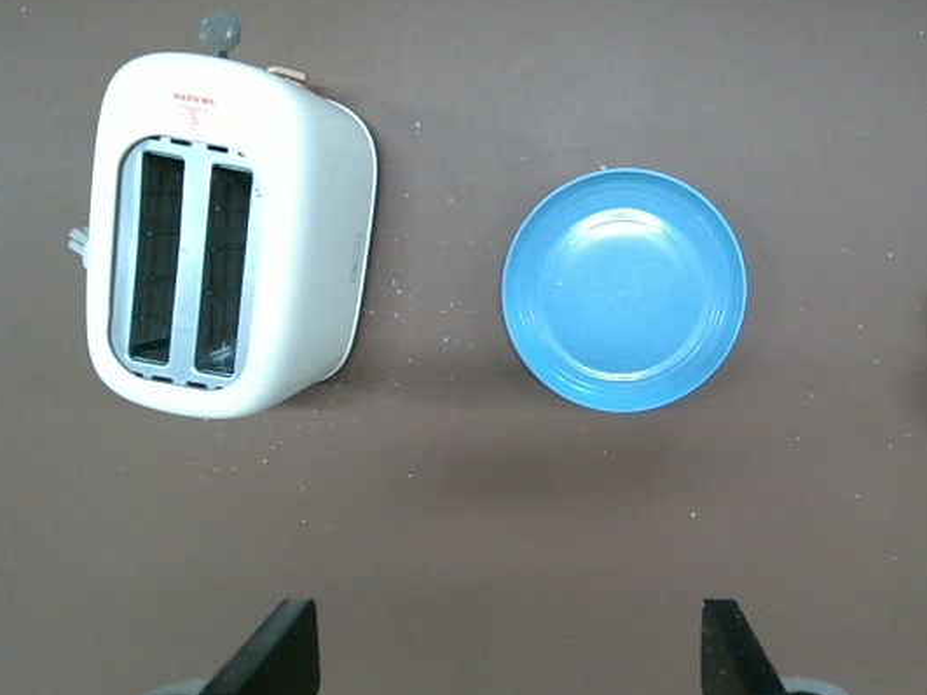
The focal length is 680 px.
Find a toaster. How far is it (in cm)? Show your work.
Position in the image: (224, 247)
Edges: (197, 416), (245, 63)
Apparent size = sqrt((245 - 197)^2 + (416 - 63)^2) = 356 px
Real size: about 21.8 cm
Distance = focal length * real size / apparent size = 680 * 21.8 / 356 = 41.6 cm
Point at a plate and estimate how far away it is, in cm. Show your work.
Position in the image: (624, 278)
Edges: (501, 289), (746, 289)
Apparent size = 746 - 501 = 245 px
Real size: about 19.8 cm
Distance = focal length * real size / apparent size = 680 * 19.8 / 245 = 55.0 cm
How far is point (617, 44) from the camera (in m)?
0.537
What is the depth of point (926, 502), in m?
0.607
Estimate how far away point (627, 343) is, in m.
0.573
